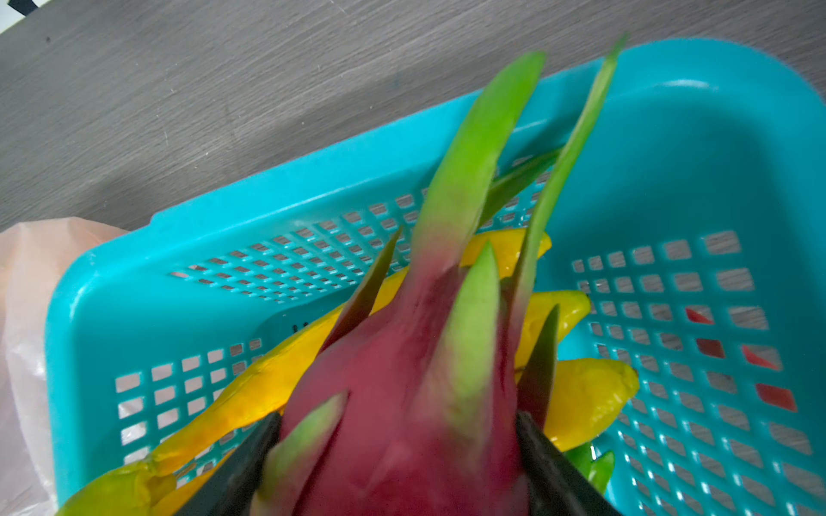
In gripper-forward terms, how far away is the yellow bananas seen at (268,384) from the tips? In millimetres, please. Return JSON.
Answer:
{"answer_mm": 33}
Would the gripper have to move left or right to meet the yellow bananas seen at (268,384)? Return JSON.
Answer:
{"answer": "left"}
